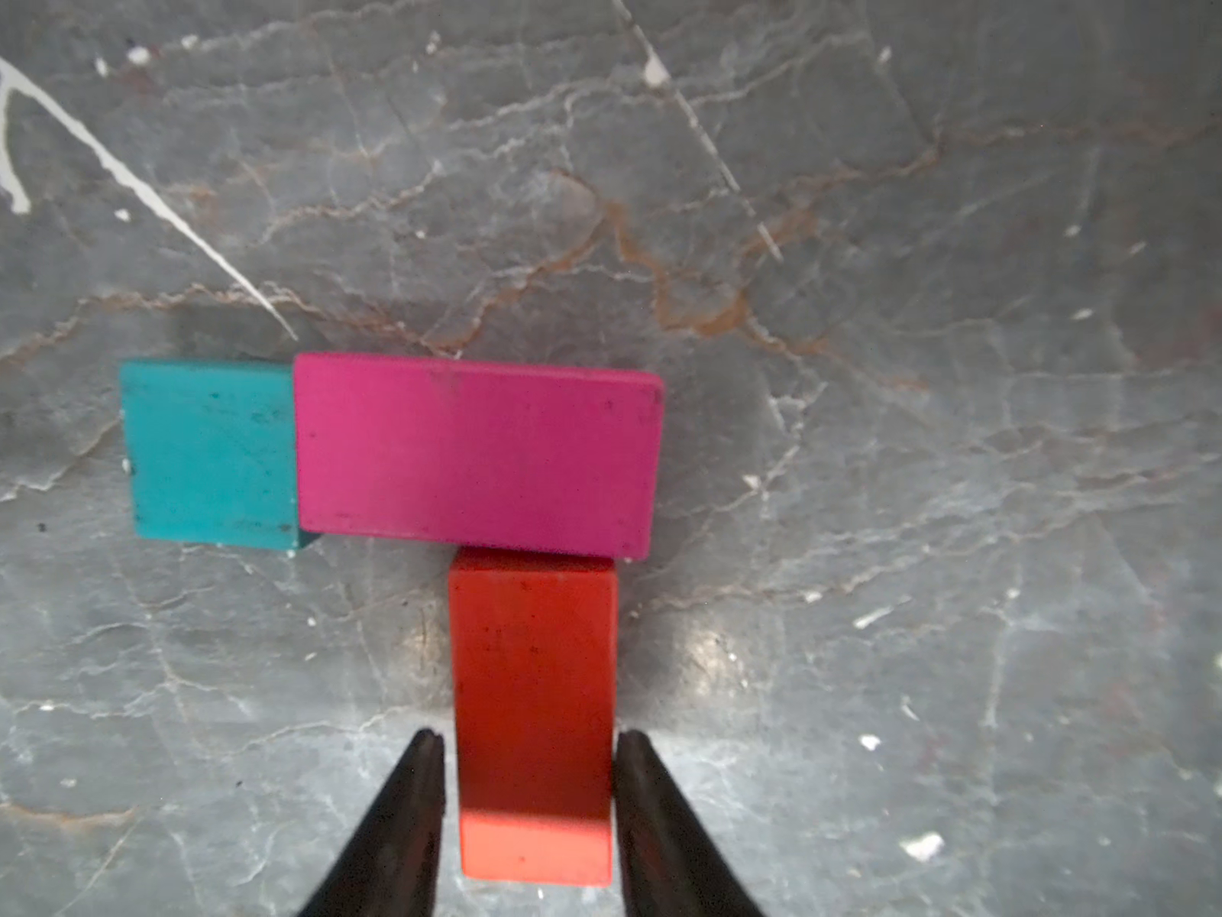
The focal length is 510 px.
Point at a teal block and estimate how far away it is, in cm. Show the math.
Location: (208, 415)
Edge pixels: (130, 463), (295, 445)
Apparent size = √((295 − 130)² + (463 − 445)²) = 166 px
Physical size ≈ 3.0 cm
Distance = focal length × physical size ÷ apparent size = 510 × 3.0 ÷ 166 = 9.2 cm
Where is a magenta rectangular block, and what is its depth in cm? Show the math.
Location: (442, 450)
Edge pixels: (297, 439), (656, 466)
Apparent size = √((656 − 297)² + (466 − 439)²) = 360 px
Physical size ≈ 6.0 cm
Distance = focal length × physical size ÷ apparent size = 510 × 6.0 ÷ 360 = 8.5 cm
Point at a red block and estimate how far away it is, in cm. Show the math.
Location: (534, 606)
Edge pixels: (456, 715), (613, 718)
Apparent size = √((613 − 456)² + (718 − 715)²) = 157 px
Physical size ≈ 2.8 cm
Distance = focal length × physical size ÷ apparent size = 510 × 2.8 ÷ 157 = 9.1 cm
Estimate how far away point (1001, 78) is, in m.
0.08
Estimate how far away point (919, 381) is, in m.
0.09
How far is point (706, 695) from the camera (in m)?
0.11
